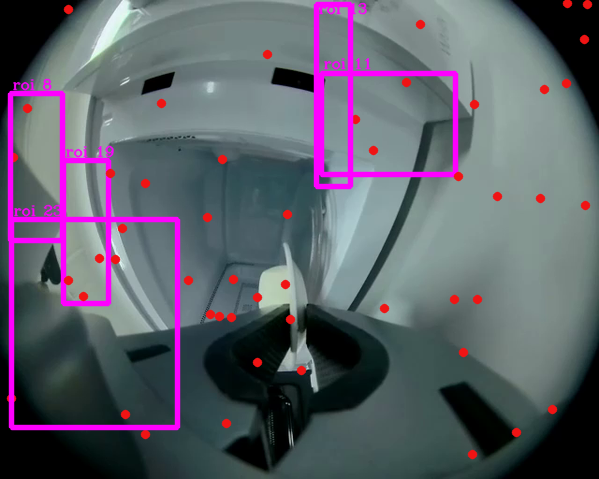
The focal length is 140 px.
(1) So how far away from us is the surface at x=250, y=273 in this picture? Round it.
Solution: 0.37 m.
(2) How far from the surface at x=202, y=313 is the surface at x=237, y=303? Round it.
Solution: 0.08 m.
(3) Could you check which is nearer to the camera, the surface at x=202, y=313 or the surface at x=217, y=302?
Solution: The surface at x=202, y=313.
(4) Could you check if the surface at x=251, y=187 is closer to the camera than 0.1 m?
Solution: Nope.
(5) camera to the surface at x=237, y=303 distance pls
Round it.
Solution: 0.30 m.
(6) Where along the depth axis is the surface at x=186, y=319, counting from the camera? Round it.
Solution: 0.18 m.
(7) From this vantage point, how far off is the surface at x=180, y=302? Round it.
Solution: 0.17 m.
